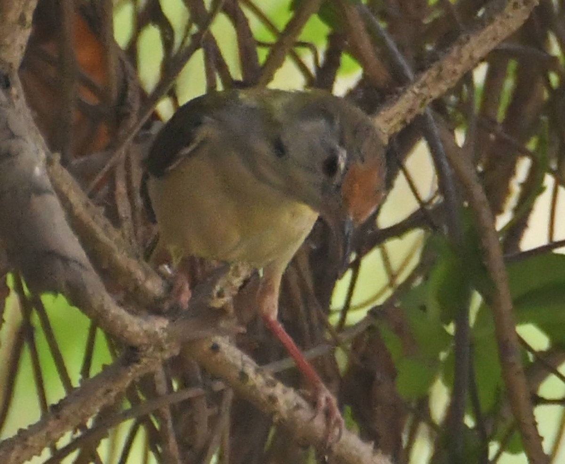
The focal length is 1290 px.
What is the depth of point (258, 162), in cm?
29.9
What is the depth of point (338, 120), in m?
0.291
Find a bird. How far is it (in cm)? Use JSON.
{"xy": [266, 187], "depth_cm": 29.7}
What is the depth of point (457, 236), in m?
0.277
